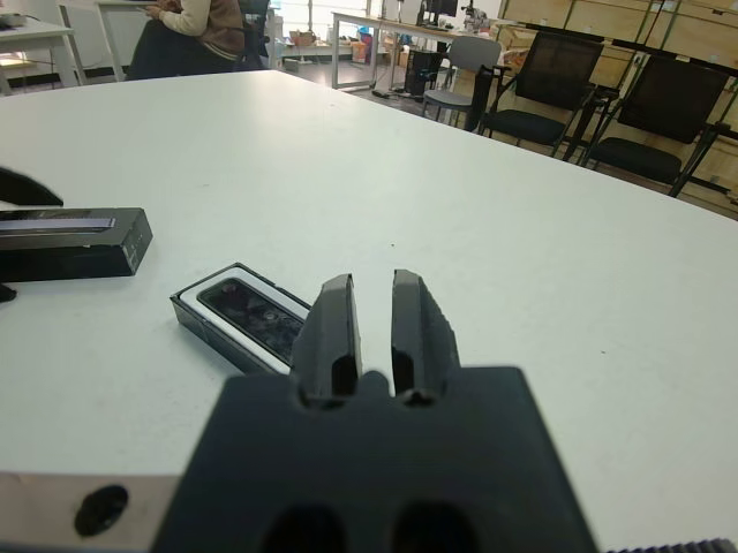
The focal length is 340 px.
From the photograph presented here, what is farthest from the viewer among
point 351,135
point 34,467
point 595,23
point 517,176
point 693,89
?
point 595,23

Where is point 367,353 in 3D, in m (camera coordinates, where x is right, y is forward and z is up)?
(-0.009, 0.214, -0.036)

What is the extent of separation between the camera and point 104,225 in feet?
0.789

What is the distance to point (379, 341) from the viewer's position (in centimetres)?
22.2

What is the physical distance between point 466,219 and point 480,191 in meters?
0.083

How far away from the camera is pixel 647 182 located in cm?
204.5

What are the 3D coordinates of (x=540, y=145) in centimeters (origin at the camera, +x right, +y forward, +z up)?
(103.5, 222.5, 97.6)

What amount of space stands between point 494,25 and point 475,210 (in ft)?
10.895

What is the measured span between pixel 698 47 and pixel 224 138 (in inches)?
107.76

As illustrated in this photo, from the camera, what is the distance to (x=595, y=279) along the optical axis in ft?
1.000

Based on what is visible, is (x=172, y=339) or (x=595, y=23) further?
(x=595, y=23)

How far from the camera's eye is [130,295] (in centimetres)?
22.6

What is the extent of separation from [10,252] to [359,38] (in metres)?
5.043

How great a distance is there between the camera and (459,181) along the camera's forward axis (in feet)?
1.443

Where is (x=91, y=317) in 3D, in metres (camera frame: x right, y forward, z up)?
(-0.178, 0.209, -0.014)

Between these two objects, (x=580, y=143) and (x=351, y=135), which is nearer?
(x=351, y=135)

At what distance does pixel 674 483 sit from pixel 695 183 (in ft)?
8.981

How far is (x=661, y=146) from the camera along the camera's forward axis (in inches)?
80.85

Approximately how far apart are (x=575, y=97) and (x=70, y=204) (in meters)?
2.616

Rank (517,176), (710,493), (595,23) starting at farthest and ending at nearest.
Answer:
(595,23) > (517,176) > (710,493)

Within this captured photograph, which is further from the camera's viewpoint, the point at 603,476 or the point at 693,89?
the point at 693,89

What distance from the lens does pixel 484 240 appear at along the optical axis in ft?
1.103

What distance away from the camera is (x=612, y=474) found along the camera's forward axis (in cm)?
17.2
